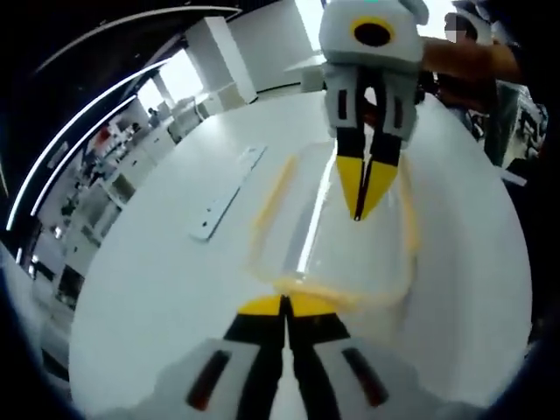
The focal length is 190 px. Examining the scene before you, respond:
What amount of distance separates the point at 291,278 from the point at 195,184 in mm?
359

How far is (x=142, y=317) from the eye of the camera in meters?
0.218

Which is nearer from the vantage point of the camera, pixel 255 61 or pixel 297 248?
pixel 297 248

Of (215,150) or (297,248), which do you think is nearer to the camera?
(297,248)

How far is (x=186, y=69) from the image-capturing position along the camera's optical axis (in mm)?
3521

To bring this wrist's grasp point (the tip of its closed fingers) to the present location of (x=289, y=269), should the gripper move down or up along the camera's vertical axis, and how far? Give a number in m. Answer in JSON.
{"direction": "down", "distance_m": 0.025}

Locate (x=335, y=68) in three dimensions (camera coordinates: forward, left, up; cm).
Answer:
(11.4, -4.2, 11.4)

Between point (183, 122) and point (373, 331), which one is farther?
point (183, 122)

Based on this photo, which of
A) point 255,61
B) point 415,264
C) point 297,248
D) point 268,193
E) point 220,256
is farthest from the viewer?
point 255,61

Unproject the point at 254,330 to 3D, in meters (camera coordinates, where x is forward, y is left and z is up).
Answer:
(0.066, 0.013, -0.052)

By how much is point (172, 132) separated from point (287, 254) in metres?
2.701

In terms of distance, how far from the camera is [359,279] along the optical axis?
0.606 feet

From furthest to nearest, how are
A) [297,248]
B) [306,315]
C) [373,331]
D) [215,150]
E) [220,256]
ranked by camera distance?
1. [215,150]
2. [220,256]
3. [297,248]
4. [373,331]
5. [306,315]

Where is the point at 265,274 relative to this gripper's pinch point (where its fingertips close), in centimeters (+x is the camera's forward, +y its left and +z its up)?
(10.0, 2.0, -3.3)

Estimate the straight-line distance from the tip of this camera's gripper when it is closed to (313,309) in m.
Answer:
0.041

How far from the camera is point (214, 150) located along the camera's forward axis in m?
0.540

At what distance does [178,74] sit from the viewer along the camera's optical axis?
364.8 centimetres

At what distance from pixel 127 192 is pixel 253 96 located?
360.4 centimetres

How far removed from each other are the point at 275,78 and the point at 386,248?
16.605 feet

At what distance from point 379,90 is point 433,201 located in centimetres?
19.5

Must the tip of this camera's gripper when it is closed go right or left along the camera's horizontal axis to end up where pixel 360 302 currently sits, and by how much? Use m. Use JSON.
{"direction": "right", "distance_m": 0.085}

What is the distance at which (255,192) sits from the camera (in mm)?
335

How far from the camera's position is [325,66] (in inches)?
4.60

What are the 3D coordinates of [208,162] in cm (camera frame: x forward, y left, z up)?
(49.7, 21.9, 13.7)

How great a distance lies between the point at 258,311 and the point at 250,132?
554 millimetres

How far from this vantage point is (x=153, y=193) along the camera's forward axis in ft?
1.677

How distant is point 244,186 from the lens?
358 millimetres
